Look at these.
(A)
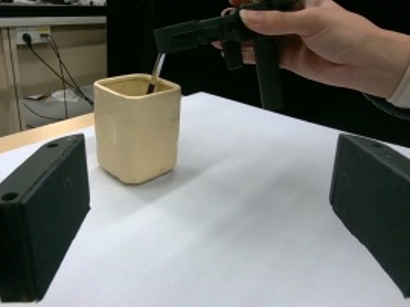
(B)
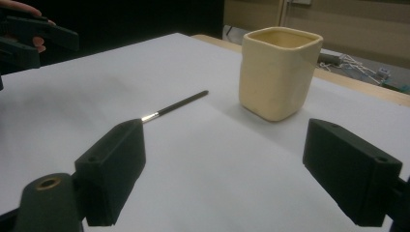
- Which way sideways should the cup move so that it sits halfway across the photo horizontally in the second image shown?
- Left
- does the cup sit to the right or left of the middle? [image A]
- Left
